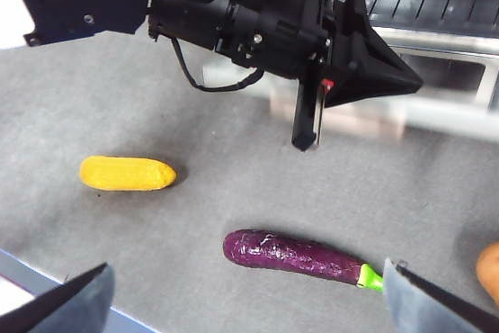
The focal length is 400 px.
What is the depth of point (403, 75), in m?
0.274
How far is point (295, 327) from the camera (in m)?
0.089
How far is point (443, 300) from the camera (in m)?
0.092
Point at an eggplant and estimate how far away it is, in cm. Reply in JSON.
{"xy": [251, 248], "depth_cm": 40.6}
